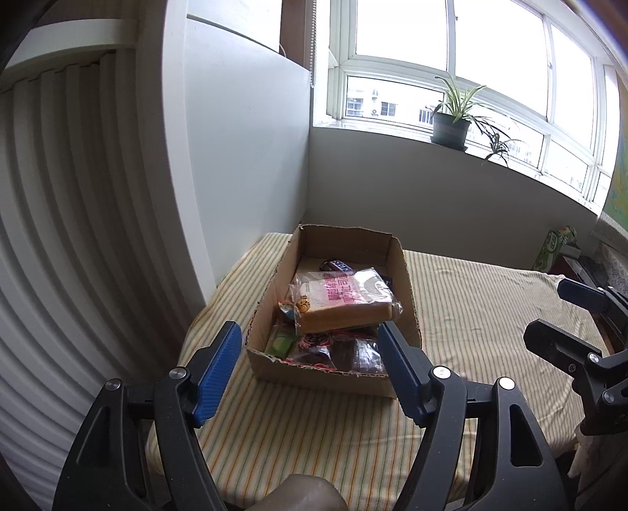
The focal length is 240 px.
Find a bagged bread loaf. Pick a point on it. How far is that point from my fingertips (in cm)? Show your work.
Where the fingertips would meet: pixel (309, 324), depth ≈ 13.1 cm
Bagged bread loaf: pixel (342, 303), depth ≈ 25.5 cm
Ahead = object depth − fingertip depth = 25.5 − 13.1 = 12.4 cm
Right of the fingertips ≈ 3.4 cm
Down from the fingertips ≈ 1.0 cm
Straight-line distance = √(ahead² + right² + down²) = √(12.4² + 3.4² + 1.0²) = 12.9 cm
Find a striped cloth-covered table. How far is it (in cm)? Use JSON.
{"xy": [491, 315], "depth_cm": 31.9}
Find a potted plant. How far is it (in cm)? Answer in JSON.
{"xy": [451, 126], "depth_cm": 61.8}
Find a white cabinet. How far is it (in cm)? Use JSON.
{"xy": [243, 138], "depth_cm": 34.2}
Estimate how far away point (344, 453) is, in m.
0.173
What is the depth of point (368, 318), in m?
0.253
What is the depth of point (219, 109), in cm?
25.7
